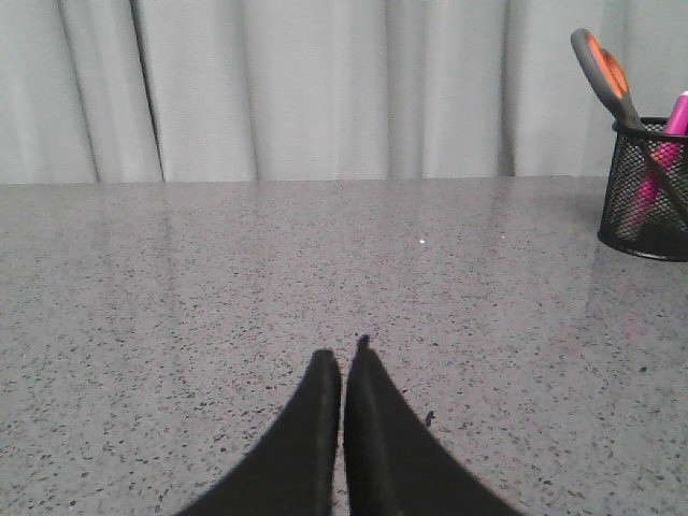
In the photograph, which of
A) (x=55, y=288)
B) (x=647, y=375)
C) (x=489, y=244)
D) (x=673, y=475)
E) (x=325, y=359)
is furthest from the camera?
(x=489, y=244)

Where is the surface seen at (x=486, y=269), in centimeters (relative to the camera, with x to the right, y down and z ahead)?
(10.7, 2.4, 39.9)

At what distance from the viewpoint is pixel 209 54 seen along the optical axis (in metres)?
0.560

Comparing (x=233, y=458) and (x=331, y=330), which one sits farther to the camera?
(x=331, y=330)

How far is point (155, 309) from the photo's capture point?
0.344m

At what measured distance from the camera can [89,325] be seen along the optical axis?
1.072 feet

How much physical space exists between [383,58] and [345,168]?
0.128m

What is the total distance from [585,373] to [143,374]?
230 millimetres

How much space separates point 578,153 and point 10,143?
25.67 inches

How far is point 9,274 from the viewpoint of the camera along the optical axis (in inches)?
15.75

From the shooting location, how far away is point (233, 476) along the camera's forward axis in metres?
0.067

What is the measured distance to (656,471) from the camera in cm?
21.6

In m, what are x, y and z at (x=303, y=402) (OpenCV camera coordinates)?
(-0.007, 0.027, 0.088)

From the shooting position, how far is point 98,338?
31.3cm

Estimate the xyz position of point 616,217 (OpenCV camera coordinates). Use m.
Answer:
(0.219, -0.015, 0.431)

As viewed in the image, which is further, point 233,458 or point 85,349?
point 85,349

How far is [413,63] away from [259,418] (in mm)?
466

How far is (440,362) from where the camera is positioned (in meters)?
0.286

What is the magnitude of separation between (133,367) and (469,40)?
0.481 metres

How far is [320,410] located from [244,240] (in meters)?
0.381

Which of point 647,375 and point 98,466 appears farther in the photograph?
point 647,375

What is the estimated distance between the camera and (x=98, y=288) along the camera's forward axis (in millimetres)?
373

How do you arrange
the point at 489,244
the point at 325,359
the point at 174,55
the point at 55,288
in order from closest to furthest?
the point at 325,359 < the point at 55,288 < the point at 489,244 < the point at 174,55
